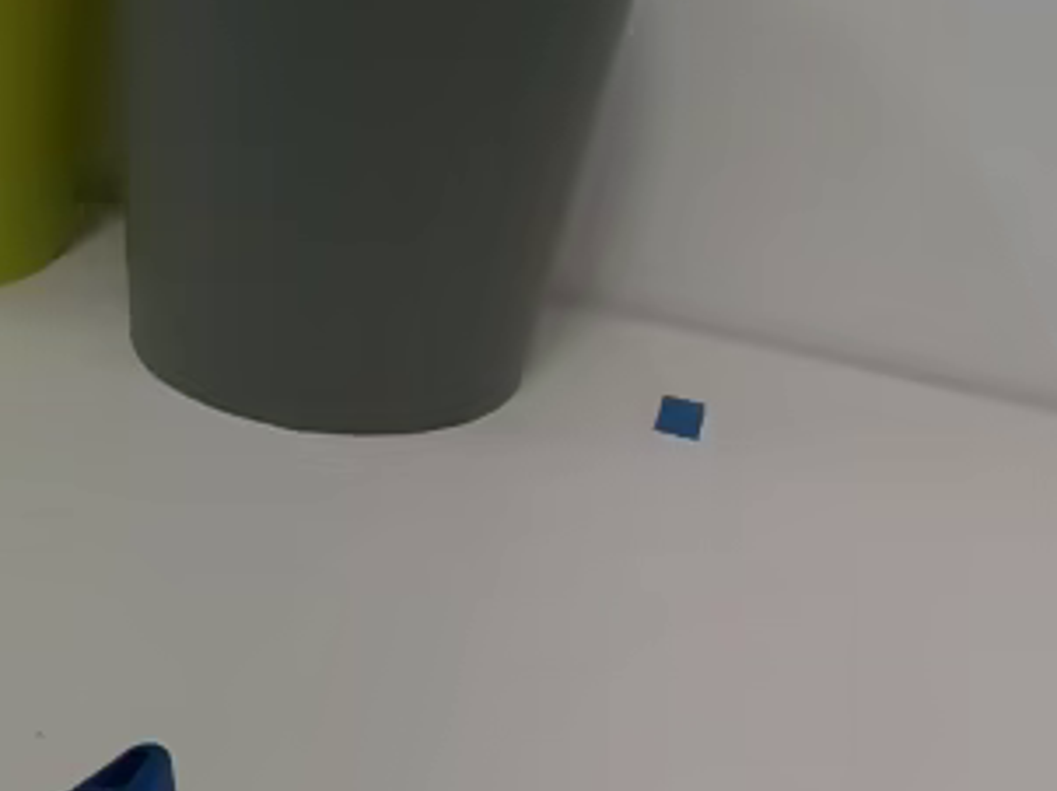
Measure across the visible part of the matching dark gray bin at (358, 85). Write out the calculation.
Real span ≈ 16.2 cm
Edges: (121, 50), (583, 149)
Apparent span = √((583 − 121)² + (149 − 50)²) = 472 px
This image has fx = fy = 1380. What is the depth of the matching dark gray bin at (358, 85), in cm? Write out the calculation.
Depth = focal length × real span ÷ apparent span = 1380 × 16.2 ÷ 472 = 47.4 cm
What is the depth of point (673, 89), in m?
0.637
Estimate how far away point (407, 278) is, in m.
0.479
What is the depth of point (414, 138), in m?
0.454
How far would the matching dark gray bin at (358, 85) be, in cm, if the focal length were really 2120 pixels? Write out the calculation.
Depth = focal length × real span ÷ apparent span = 2120 × 16.2 ÷ 472 = 72.8 cm
